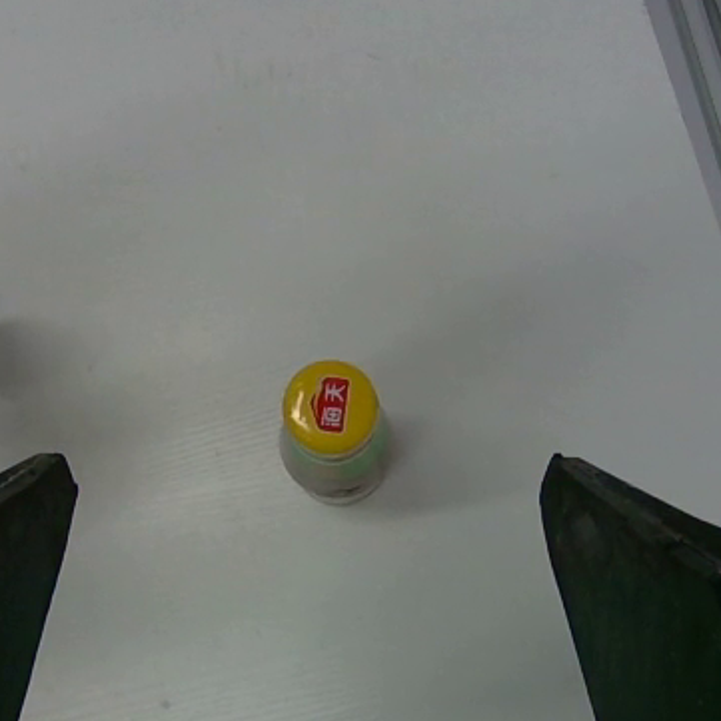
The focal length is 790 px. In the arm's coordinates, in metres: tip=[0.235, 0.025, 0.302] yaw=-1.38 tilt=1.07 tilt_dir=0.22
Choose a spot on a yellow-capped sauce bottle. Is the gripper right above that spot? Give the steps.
Yellow-capped sauce bottle: at (332, 416)
Where the gripper would land: (336, 505)
Offset right in the picture ~ 0.003 m
Offset up in the picture ~ 0.026 m
Picture right, in the arm's axes = (cos(yaw), sin(yaw)) = (cos(-1.38), sin(-1.38)) = (0.190, -0.982)
Picture up, in the arm's axes = (-sin(yaw), cos(yaw)) = (0.982, 0.190)
Move = offset right * picture right + offset up * picture up = 0.003 * (0.190, -0.982) + 0.026 * (0.982, 0.190) = (0.026, 0.002) m
Target = tip + move = (0.235, 0.025) + (0.026, 0.002) = (0.261, 0.027) m
Length of the move = sqrt(0.026**2 + 0.002**2) = 0.026 m
Lined up (within 0.02 m)? 0.026 >= 0.02, so no
